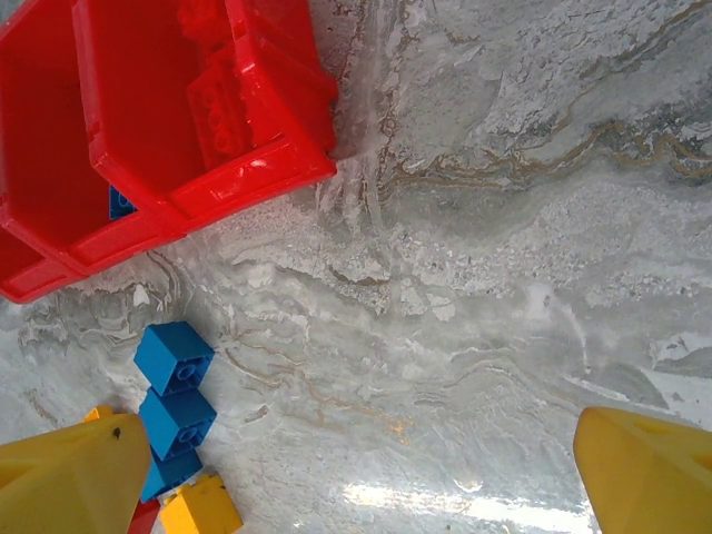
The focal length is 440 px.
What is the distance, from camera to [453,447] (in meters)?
0.219

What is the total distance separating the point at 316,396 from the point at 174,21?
267 mm

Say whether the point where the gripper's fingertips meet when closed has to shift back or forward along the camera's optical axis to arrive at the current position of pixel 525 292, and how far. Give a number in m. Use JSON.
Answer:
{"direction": "forward", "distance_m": 0.108}

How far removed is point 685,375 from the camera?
17.0cm

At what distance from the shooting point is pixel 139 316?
1.162ft

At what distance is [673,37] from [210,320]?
299 mm

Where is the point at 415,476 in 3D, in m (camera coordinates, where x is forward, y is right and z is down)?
(0.229, 0.031, 0.111)

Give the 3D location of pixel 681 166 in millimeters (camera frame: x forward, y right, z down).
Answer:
(171, 129, -40)

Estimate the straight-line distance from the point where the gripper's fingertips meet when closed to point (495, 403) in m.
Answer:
0.135

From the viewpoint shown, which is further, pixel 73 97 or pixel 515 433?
pixel 73 97

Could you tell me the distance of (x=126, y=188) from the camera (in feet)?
0.825

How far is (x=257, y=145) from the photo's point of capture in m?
0.241

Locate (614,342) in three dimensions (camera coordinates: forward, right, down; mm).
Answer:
(183, 109, 32)

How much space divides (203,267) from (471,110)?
21.1 centimetres

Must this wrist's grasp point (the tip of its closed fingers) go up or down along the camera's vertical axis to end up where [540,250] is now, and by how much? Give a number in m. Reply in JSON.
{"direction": "up", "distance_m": 0.043}

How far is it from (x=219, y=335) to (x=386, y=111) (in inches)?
7.38

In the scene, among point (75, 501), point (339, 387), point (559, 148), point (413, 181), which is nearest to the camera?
point (75, 501)

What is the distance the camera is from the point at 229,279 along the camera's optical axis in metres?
0.301

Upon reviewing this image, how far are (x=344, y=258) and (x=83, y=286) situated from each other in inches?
11.25

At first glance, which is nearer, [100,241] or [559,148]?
[559,148]

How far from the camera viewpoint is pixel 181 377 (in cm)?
29.5

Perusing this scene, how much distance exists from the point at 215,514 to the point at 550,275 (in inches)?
10.11

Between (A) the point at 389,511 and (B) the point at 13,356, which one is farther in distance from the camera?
(B) the point at 13,356

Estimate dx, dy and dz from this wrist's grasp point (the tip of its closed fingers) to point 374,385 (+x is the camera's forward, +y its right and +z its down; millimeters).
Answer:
(149, 8, 30)

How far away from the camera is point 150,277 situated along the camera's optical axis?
1.138 feet

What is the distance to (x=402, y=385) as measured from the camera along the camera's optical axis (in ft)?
0.766

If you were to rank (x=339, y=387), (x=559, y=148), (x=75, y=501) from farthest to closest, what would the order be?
(x=339, y=387), (x=559, y=148), (x=75, y=501)
